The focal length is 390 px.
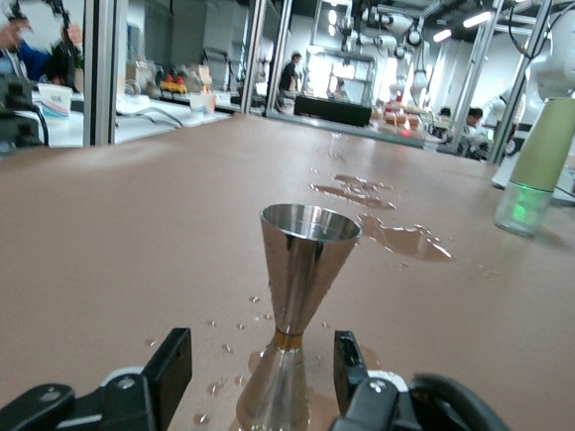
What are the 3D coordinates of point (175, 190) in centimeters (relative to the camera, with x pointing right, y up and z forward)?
(-16.4, 3.6, 56.3)

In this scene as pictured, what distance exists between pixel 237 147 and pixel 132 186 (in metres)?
0.48

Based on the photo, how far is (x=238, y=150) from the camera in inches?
37.46

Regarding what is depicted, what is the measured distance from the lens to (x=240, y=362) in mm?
252

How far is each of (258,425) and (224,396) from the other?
28 mm

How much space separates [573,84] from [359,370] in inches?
45.12

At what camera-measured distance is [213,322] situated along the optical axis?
28.7 cm

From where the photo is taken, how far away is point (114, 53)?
0.64 m

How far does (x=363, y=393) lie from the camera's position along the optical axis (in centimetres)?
10.9

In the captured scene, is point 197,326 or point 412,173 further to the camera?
point 412,173

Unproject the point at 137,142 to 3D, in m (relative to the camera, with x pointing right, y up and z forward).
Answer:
(-0.319, 0.156, 0.811)

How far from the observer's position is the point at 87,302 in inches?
11.05

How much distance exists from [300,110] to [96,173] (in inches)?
77.10

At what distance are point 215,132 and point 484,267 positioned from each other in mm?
879

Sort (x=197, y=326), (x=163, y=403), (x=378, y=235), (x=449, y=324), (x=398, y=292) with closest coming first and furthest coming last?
(x=163, y=403) < (x=197, y=326) < (x=449, y=324) < (x=398, y=292) < (x=378, y=235)

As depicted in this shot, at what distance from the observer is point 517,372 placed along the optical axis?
0.30 meters

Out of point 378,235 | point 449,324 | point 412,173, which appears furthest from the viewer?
point 412,173

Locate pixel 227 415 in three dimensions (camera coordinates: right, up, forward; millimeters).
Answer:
(-33, -110, 211)

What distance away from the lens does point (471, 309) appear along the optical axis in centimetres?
38.0

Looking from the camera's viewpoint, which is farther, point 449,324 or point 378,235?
point 378,235

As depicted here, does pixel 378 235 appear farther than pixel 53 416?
Yes

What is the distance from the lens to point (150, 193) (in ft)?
1.75

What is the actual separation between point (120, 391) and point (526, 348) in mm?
345
